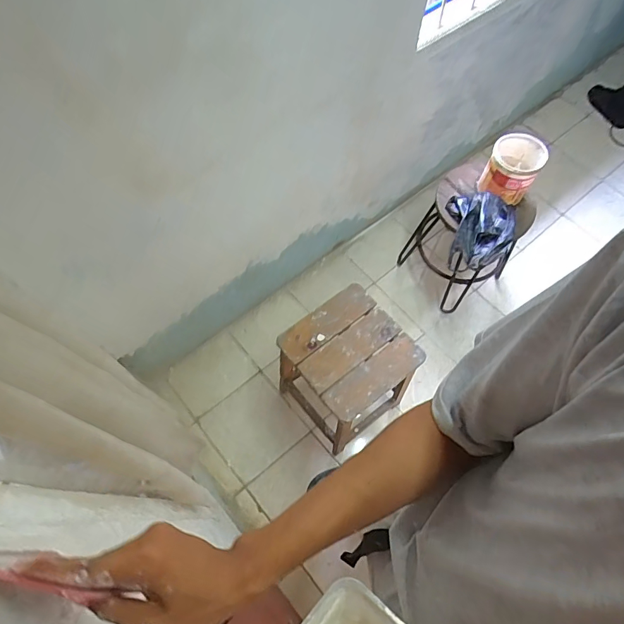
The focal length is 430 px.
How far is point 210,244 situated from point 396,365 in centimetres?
68.4

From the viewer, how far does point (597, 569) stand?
0.227 metres

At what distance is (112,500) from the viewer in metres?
0.615

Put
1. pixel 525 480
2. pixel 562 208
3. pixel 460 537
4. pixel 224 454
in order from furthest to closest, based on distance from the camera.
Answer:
pixel 562 208 → pixel 224 454 → pixel 460 537 → pixel 525 480

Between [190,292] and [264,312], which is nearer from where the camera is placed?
[190,292]

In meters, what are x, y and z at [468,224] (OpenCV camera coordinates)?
(0.503, -0.280, 1.387)

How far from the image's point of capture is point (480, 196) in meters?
1.423

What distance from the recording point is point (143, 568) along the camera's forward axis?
31.1 cm

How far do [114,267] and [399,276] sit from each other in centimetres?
114.3

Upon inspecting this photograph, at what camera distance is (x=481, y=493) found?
1.248ft

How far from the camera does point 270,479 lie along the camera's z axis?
4.826 ft

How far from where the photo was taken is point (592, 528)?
233mm

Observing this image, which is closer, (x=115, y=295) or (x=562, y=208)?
(x=115, y=295)

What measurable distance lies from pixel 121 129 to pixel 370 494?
39.44 inches

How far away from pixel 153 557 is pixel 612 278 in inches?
14.44

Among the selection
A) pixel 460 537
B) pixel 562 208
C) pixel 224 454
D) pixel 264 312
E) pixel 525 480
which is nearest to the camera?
pixel 525 480

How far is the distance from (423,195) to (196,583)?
196.5 cm

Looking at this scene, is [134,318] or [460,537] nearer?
[460,537]

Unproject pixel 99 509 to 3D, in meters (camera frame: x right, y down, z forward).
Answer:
(-0.280, 0.261, 0.556)

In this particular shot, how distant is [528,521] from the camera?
29.0 centimetres

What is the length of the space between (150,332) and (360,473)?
1.218m

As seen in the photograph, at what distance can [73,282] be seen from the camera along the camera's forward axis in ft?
4.087

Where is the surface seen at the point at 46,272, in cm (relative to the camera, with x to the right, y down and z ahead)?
(-73.8, -10.7, 119.5)
